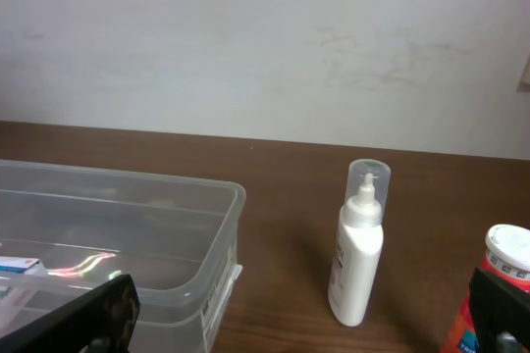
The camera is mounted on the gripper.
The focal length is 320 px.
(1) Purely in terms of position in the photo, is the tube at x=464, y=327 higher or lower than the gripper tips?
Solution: lower
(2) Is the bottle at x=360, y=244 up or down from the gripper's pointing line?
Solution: down
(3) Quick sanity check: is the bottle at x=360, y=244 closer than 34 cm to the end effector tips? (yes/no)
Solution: yes
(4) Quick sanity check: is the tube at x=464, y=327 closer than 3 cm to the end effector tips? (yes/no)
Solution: no
